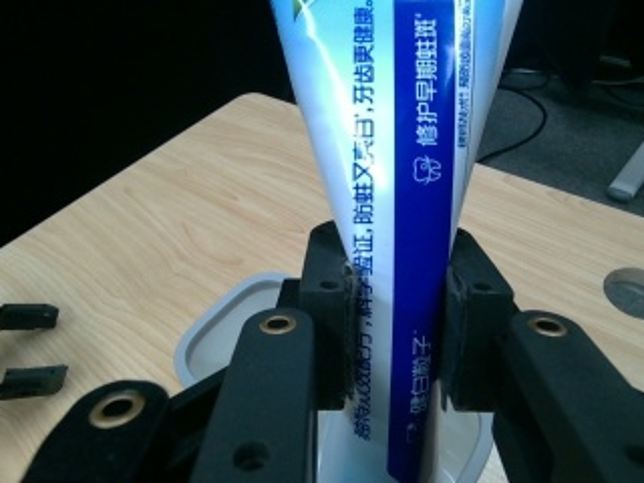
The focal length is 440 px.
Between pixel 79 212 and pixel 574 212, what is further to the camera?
pixel 79 212

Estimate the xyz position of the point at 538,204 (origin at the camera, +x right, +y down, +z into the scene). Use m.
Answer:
(0.203, -0.035, 0.396)

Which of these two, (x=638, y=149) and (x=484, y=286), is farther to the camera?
(x=638, y=149)

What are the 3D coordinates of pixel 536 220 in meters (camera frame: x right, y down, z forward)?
(0.194, -0.019, 0.382)

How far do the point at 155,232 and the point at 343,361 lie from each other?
421 millimetres

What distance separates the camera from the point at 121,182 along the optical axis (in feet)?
1.755

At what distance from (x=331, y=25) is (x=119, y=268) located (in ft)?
1.361

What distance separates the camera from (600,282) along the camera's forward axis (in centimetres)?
32.8

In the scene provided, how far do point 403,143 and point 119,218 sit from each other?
472 mm

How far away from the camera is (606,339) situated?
29.8 centimetres

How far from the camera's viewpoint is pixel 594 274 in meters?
0.334

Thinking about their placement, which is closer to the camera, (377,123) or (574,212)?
(377,123)

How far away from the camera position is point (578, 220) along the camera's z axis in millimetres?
374

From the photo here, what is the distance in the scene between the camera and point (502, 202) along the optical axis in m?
0.405

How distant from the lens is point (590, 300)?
320 mm

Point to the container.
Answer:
(228,337)

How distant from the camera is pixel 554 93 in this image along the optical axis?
1.641 m

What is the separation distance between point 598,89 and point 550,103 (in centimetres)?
20.7

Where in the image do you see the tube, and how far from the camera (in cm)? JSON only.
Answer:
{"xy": [399, 190], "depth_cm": 7.9}
